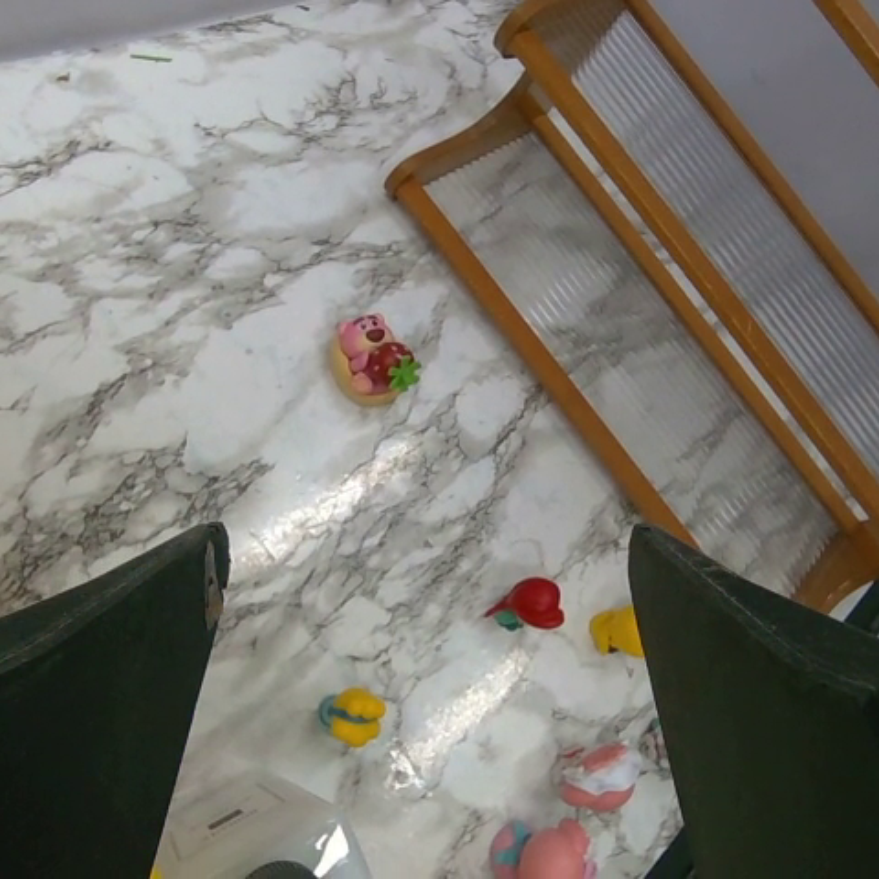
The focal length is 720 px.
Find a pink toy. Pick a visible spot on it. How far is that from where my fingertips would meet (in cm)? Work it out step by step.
Where the fingertips would meet: pixel (424, 538), depth ~ 14.9 cm
Pink toy: pixel (599, 777), depth ~ 44.2 cm
Ahead = object depth - fingertip depth = 44.2 - 14.9 = 29.3 cm
Right of the fingertips ~ 9.6 cm
Down from the fingertips ~ 18.5 cm
Straight-line distance = sqrt(ahead**2 + right**2 + down**2) = sqrt(29.3**2 + 9.6**2 + 18.5**2) = 36.0 cm
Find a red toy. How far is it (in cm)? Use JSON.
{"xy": [533, 599], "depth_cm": 47.2}
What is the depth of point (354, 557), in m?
0.478
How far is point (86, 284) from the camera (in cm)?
46.0
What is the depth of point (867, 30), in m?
0.363
